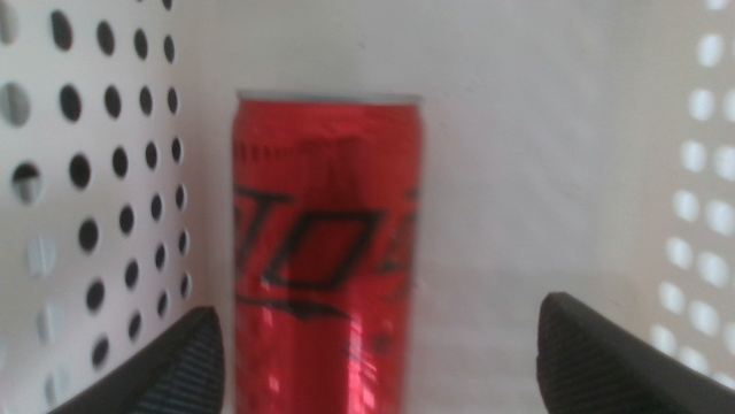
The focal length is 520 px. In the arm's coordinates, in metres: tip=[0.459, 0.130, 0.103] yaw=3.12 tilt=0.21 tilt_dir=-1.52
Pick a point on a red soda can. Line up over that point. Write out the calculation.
Red soda can: pixel (327, 248)
Spot straight below the gripper: (383, 288)
Offset right in the picture ≈ -0.016 m
Offset up in the picture ≈ 0.015 m
Picture right, in the arm's axes = (cos(yaw), sin(yaw)) = (cos(3.12), sin(3.12)) = (-1.000, 0.022)
Picture up, in the arm's axes = (-sin(yaw), cos(yaw)) = (-0.022, -1.000)
Move = offset right × picture right + offset up × picture up = -0.016 × (-1.000, 0.022) + 0.015 × (-0.022, -1.000) = (0.016, -0.015) m
Target = tip + move = (0.459, 0.130) + (0.016, -0.015) = (0.475, 0.115) m
Length of the move = √(0.016² + (-0.015)²) = 0.022 m
Lined up before moving (within 0.02 m)? 0.022 ≥ 0.02, so no
